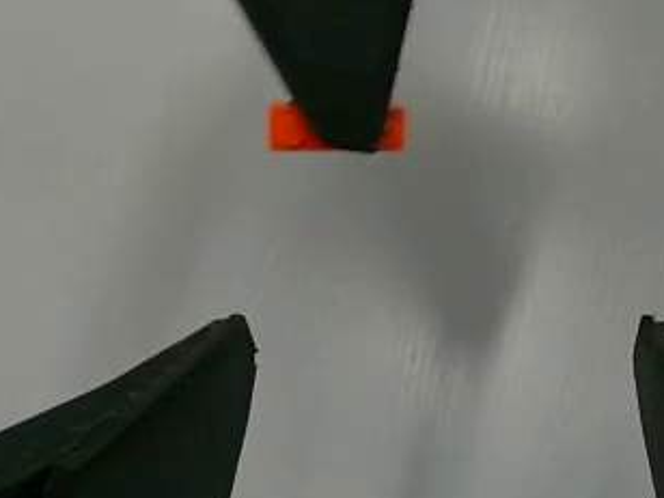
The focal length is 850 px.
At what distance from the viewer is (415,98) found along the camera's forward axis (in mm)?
393

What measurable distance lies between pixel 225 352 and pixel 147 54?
12.27 inches

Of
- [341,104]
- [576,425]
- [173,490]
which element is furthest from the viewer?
[576,425]

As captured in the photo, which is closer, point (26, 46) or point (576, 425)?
point (576, 425)

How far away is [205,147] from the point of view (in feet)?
1.338

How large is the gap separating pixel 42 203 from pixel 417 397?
19.7 centimetres

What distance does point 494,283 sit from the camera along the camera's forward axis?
0.367 metres

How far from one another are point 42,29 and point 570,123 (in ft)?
0.856

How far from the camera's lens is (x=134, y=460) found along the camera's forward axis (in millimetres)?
106

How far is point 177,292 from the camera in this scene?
39.6 centimetres

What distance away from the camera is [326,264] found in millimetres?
384

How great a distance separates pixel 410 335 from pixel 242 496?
0.098 metres

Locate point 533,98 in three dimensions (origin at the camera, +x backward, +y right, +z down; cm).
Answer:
(-38.1, 9.3, -7.0)

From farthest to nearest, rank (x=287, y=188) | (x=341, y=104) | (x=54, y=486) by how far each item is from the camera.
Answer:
(x=287, y=188) → (x=341, y=104) → (x=54, y=486)

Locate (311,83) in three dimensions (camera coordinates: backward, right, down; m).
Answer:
(-0.143, -0.003, -0.028)

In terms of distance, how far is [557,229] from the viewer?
366 mm

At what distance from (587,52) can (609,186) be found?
0.216 feet

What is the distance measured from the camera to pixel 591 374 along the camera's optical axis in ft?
1.147

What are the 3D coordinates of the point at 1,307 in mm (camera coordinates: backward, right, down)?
(-411, -147, 26)

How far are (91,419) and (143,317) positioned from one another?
29.7 cm

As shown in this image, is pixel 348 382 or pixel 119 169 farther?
pixel 119 169

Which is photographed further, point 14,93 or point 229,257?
point 14,93

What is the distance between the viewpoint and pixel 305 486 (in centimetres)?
36.6
